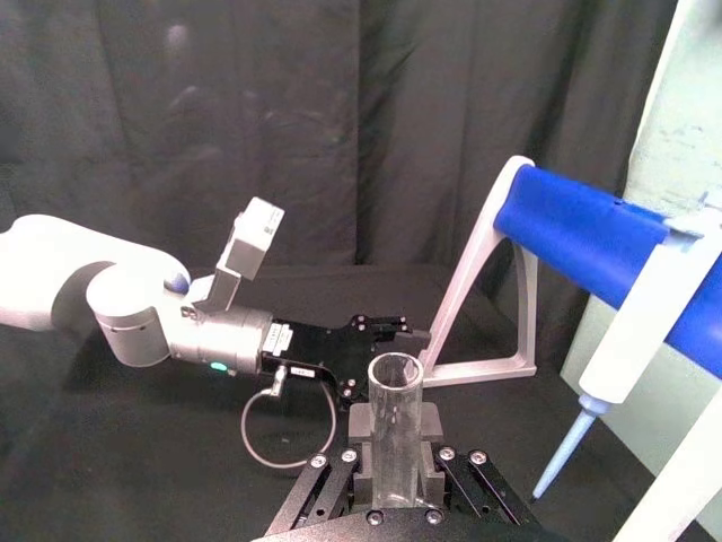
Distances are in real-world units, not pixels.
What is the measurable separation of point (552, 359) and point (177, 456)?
84.9 cm

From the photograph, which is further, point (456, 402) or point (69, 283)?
point (456, 402)

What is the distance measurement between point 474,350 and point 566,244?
0.298 meters

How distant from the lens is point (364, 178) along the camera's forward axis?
813mm

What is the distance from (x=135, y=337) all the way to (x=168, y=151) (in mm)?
454

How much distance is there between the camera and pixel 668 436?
771 millimetres

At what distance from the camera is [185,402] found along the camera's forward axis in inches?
19.37

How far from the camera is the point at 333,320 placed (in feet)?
2.269

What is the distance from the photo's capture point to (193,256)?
82.5 centimetres

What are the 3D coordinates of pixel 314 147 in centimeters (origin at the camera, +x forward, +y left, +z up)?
(76.0, 7.9, 21.3)

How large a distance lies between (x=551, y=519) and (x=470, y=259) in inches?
10.23

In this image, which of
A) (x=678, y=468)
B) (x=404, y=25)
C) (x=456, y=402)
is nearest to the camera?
(x=678, y=468)

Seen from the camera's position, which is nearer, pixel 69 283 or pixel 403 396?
pixel 403 396

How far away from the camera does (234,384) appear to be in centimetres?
52.5

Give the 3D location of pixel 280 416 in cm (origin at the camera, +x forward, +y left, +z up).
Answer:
(48.3, 8.7, -15.7)

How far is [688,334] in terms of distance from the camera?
0.266 m

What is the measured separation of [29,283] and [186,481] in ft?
0.723

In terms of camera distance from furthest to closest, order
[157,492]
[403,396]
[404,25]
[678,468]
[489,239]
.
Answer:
[404,25]
[489,239]
[157,492]
[678,468]
[403,396]

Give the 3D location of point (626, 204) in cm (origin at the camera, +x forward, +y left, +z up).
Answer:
(33.1, -20.0, 5.0)

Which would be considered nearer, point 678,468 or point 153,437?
point 678,468

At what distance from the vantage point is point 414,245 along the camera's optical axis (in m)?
0.891

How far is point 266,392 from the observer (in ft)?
1.242

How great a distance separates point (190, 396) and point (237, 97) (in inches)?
18.49
